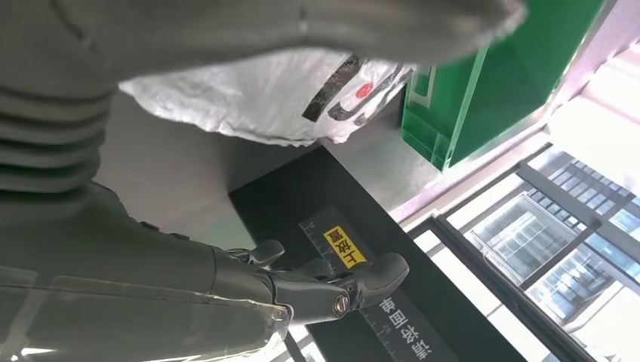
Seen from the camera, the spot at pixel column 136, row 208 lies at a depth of 35.1cm.
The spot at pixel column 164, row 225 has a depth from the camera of 39.3cm.
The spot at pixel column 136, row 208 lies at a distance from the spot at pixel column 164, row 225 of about 4.9cm.
